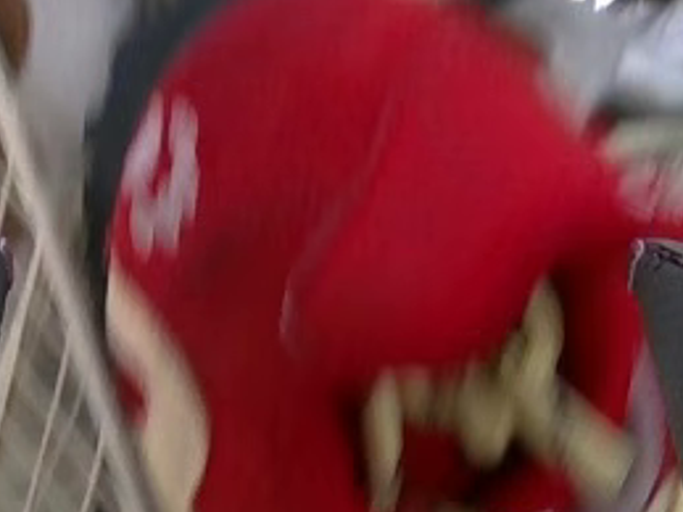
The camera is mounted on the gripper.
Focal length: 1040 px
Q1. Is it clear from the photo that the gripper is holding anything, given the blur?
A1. No, the photo is too blurry to tell whether the gripper is holding anything.

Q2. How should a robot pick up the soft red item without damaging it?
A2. Pinch a fold gently and lift slowly

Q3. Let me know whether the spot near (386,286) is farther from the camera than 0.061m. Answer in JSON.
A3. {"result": true}

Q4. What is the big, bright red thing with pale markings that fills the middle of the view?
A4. A crumpled piece of printed fabric

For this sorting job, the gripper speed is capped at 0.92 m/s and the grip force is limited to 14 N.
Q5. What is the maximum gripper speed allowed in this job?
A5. The gripper speed is capped at 0.92 m/s.

